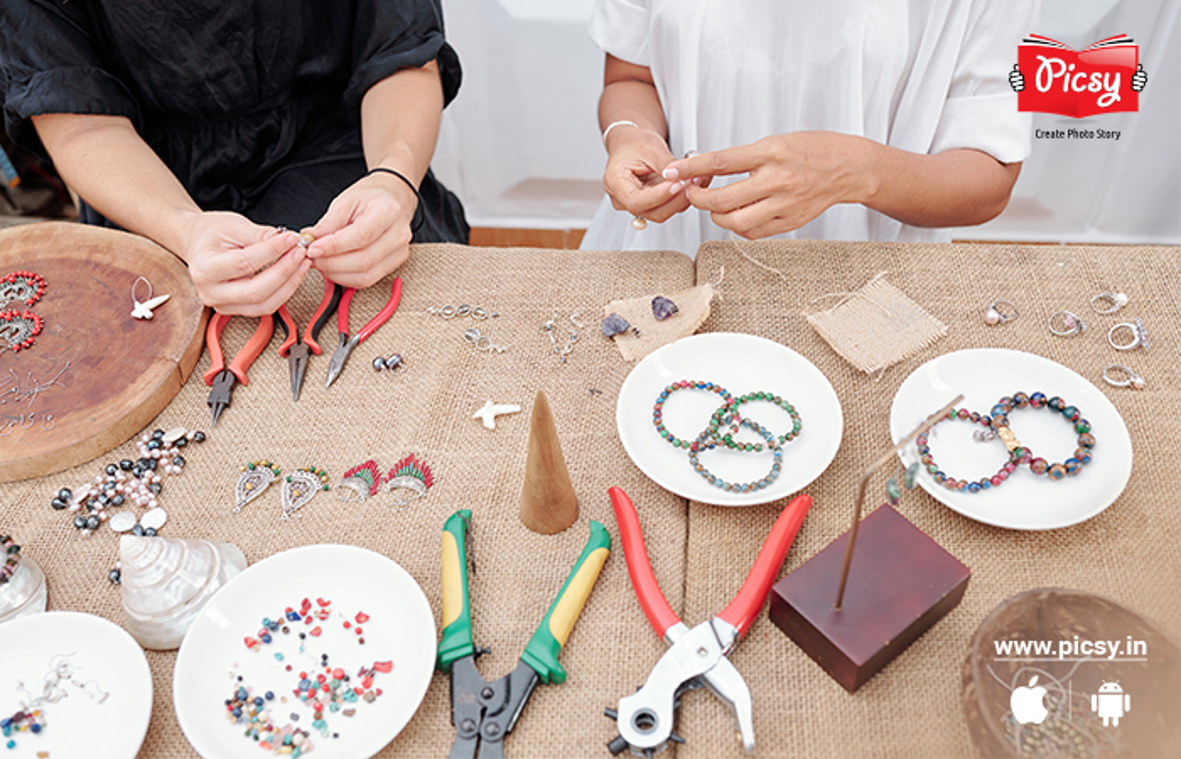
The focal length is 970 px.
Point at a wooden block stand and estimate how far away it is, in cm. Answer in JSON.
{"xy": [871, 597], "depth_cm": 57.6}
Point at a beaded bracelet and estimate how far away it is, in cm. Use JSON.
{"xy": [964, 483], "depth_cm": 65.9}
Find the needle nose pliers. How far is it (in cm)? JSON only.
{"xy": [311, 334], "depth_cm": 80.2}
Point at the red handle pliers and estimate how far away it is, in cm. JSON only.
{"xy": [692, 643], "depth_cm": 58.3}
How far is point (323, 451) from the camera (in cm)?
73.1
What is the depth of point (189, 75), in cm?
98.6
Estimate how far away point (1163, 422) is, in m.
0.707
